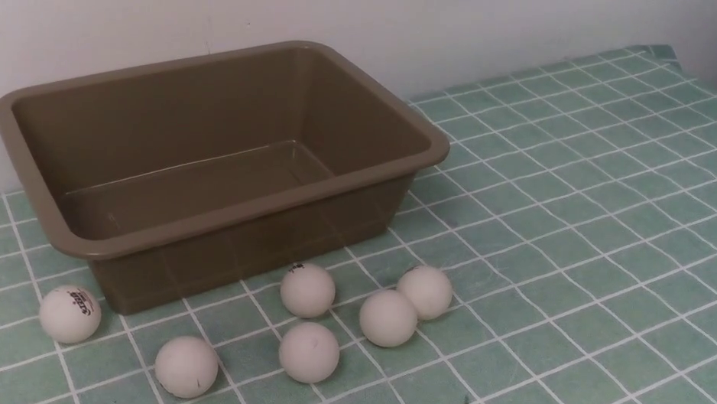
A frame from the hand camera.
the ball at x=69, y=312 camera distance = 45.6 centimeters.
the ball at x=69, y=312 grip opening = 4.0 centimeters.
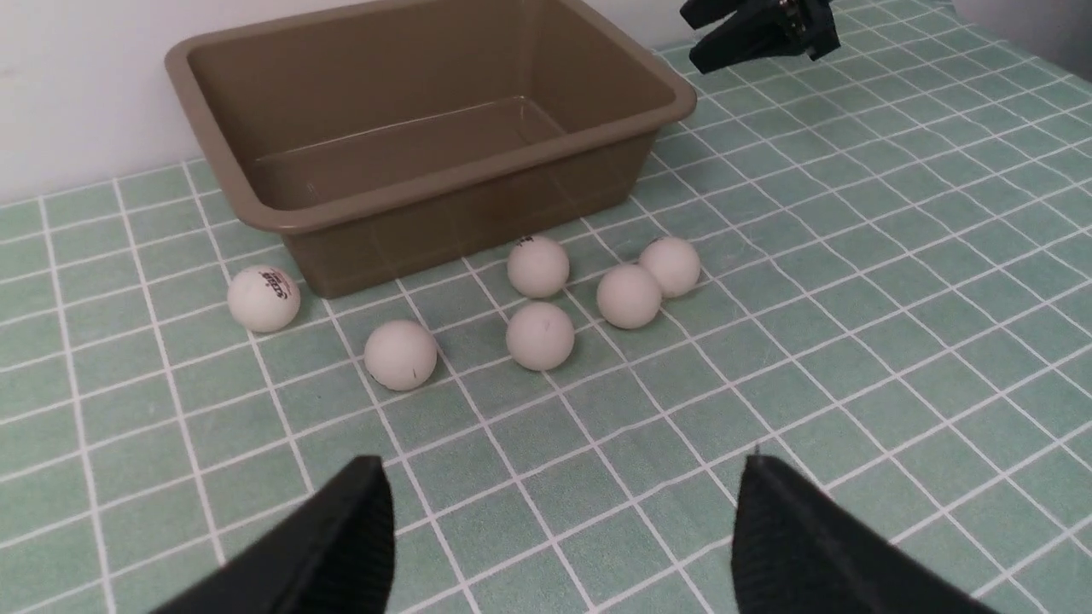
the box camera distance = 63.6 centimeters.
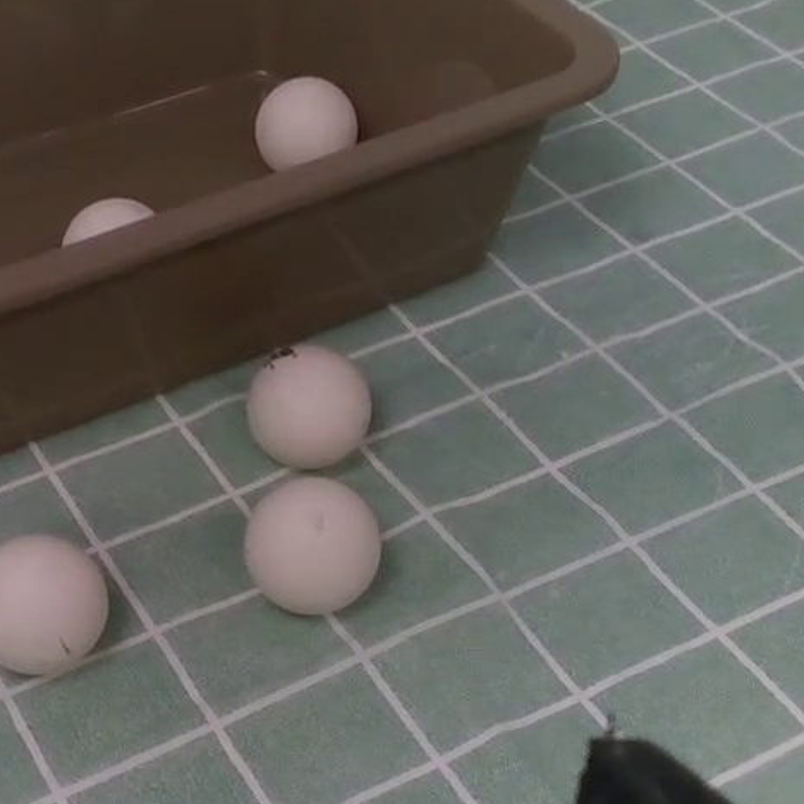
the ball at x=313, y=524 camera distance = 43.9 centimeters.
